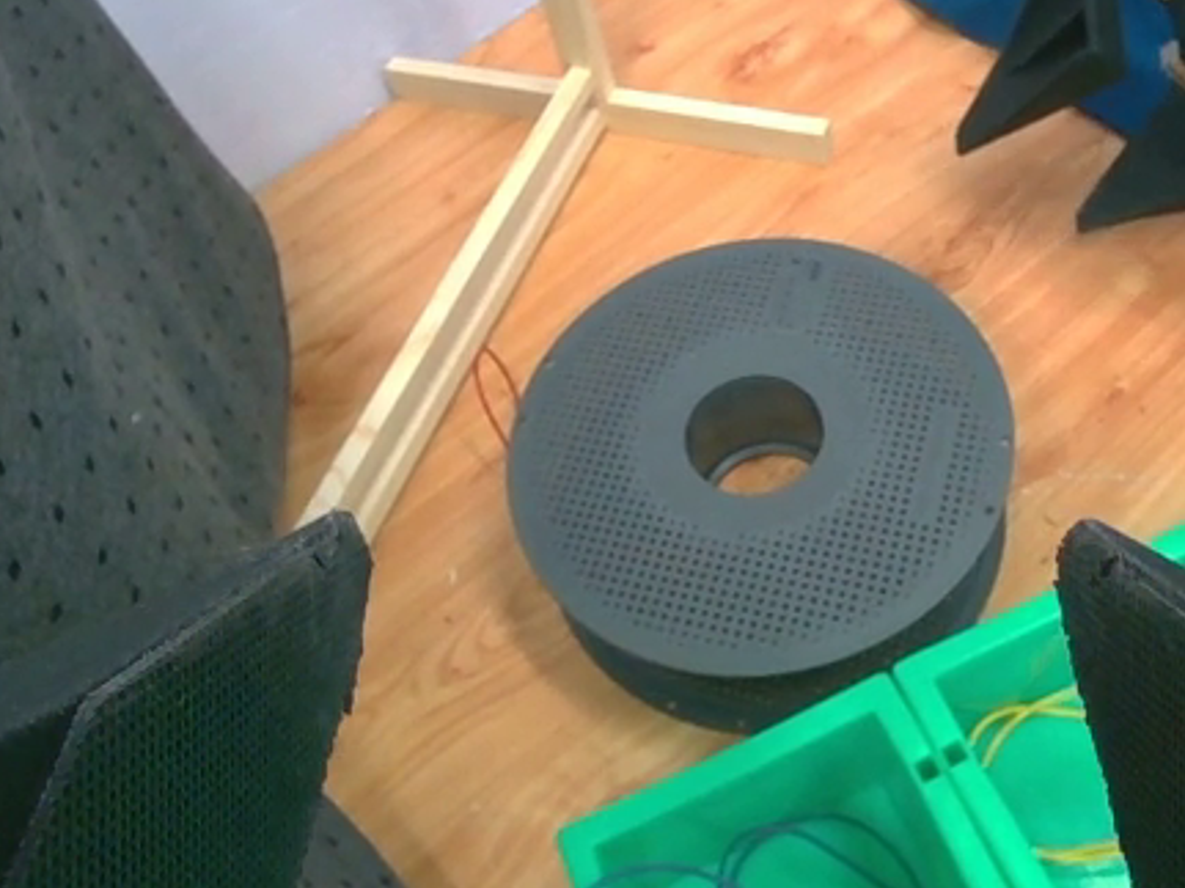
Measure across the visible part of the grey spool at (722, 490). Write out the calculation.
Real span ~ 19.4 cm
Edges: (543, 581), (990, 357)
Apparent span = sqrt((990 - 543)**2 + (581 - 357)**2) = 500 px
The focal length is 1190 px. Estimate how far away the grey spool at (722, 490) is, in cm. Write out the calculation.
Depth = focal length * real span / apparent span = 1190 * 19.4 / 500 = 46.2 cm
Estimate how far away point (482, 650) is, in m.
0.504
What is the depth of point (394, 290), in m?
0.630
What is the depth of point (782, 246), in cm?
51.8
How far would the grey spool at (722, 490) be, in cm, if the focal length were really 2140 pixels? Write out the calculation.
Depth = focal length * real span / apparent span = 2140 * 19.4 / 500 = 83.0 cm
